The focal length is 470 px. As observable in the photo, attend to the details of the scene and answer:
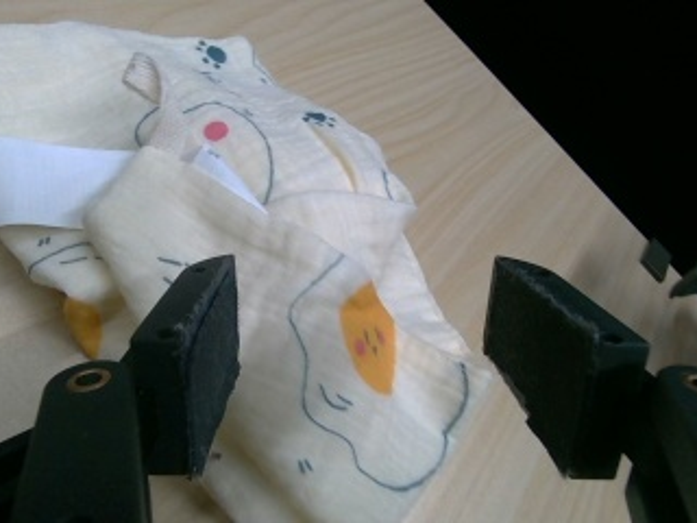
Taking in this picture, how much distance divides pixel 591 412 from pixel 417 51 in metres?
0.32

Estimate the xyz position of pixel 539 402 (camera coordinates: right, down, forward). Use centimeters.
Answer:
(3.3, 2.5, 8.5)

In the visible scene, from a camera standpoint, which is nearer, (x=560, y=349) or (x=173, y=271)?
(x=560, y=349)

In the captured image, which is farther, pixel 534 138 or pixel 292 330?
pixel 534 138

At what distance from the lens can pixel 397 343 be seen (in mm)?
170

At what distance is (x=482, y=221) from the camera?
273mm

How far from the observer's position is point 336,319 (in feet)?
0.47

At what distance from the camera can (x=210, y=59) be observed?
0.21 meters

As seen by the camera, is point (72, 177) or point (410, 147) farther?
point (410, 147)

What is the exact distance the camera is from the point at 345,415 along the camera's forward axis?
13.4cm

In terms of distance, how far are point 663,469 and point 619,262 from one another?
30.7 centimetres

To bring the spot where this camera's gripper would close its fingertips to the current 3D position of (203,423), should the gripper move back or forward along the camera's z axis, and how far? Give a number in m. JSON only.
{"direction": "back", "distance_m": 0.038}

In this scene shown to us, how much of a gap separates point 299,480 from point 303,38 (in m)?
0.24

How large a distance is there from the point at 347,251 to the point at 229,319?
6.9 cm

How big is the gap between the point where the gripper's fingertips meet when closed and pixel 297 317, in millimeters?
31

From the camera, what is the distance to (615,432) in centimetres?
7.4

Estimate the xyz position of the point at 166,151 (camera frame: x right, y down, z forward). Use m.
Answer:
(-0.058, -0.035, 0.146)

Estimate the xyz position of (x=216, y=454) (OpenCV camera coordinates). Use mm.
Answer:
(-36, 52, 126)

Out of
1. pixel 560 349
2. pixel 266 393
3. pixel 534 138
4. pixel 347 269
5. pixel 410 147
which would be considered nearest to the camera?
pixel 560 349

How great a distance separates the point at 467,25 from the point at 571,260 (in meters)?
0.28

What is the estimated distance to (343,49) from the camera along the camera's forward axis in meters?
0.29

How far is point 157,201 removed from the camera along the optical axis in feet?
0.45

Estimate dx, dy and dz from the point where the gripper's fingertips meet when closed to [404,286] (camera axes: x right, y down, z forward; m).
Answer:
(0.021, 0.004, 0.098)

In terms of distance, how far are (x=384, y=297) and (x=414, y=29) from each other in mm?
246

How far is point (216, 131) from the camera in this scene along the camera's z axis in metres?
0.16

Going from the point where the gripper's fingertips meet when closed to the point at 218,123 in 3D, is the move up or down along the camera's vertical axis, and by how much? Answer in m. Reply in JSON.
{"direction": "up", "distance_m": 0.056}

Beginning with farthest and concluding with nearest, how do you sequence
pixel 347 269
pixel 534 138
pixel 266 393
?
1. pixel 534 138
2. pixel 347 269
3. pixel 266 393
